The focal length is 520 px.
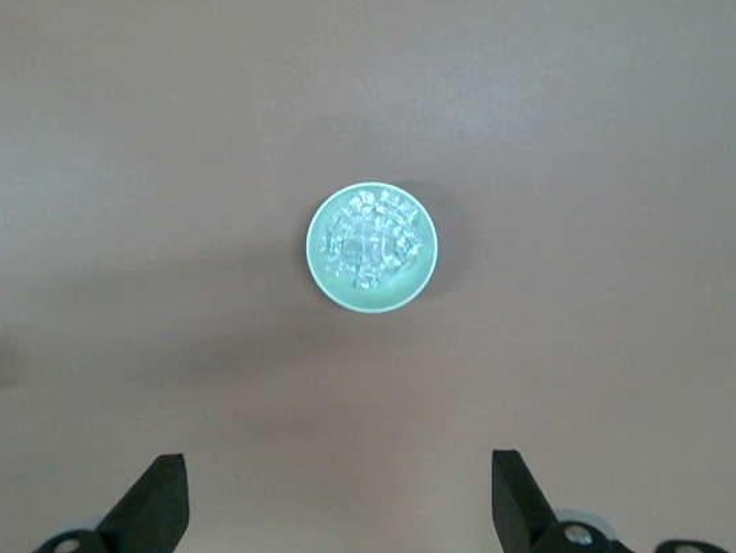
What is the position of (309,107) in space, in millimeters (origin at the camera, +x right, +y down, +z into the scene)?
(-62, -181, 555)

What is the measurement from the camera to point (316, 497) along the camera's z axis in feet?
2.159

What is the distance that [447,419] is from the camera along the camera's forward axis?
628 millimetres

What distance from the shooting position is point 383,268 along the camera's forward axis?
57.2 centimetres

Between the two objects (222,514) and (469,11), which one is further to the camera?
(222,514)

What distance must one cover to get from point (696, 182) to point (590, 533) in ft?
1.882

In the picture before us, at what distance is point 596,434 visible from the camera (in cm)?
62.5

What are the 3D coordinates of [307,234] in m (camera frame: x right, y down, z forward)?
(-0.068, -0.047, 0.584)

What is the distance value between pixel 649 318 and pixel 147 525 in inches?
23.67

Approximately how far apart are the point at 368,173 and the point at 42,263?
395mm

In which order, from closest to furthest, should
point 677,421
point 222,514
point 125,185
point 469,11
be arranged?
point 469,11 → point 125,185 → point 677,421 → point 222,514

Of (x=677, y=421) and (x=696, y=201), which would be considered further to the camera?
(x=677, y=421)

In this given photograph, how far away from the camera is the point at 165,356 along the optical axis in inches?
24.53

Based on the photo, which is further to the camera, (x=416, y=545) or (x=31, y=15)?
(x=416, y=545)

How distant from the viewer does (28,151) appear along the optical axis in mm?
576

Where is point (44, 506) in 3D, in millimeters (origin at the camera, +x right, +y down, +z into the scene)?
(-421, 300, 675)

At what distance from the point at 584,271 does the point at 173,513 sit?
1.764ft

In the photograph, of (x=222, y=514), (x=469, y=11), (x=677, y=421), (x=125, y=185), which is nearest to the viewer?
(x=469, y=11)

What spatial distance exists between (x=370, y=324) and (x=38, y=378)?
41.4cm

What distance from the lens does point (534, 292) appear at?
0.590 m

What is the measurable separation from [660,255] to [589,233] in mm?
85

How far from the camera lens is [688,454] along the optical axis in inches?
24.68

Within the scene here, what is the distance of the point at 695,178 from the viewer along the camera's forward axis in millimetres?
556
